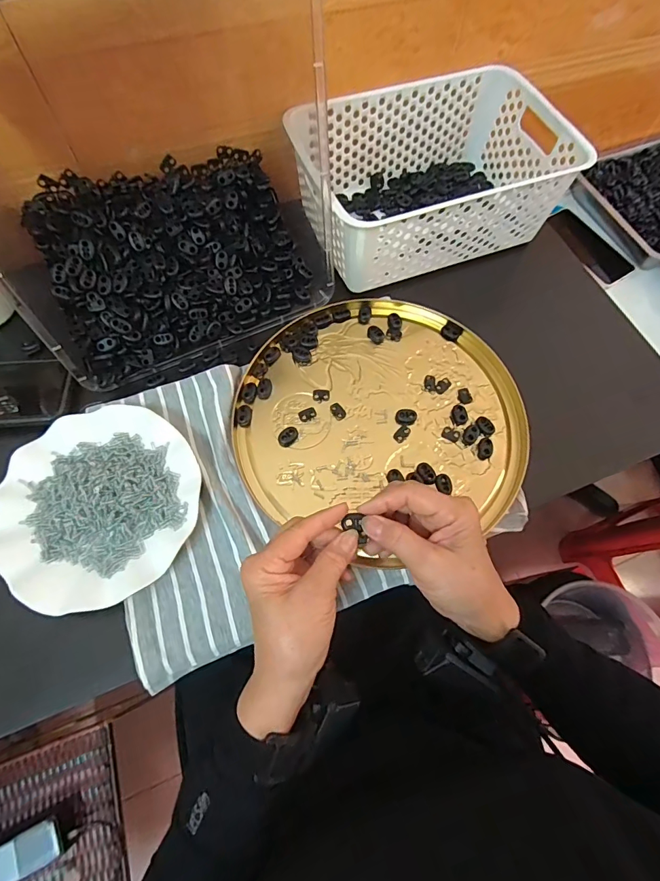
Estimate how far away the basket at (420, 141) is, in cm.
51.7
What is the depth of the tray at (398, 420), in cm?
44.0
